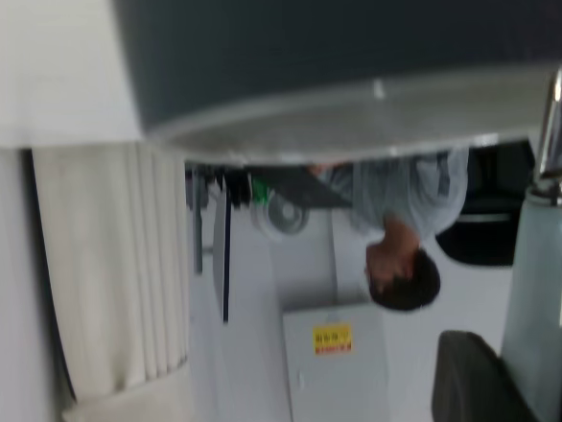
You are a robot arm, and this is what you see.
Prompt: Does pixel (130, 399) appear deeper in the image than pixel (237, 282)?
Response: no

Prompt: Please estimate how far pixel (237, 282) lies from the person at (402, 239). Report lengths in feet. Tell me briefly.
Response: Looks like 4.3 ft.

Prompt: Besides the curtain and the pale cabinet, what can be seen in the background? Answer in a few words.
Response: A person, a black chair, a dark flat panel

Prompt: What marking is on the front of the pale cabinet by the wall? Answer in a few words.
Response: A yellow label with red markings

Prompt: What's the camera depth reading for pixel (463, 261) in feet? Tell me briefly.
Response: I'd say 7.2 ft.

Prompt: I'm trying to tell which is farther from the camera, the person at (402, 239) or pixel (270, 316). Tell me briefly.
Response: Pixel (270, 316) is further away.

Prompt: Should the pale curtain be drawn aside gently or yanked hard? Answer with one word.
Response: Gently

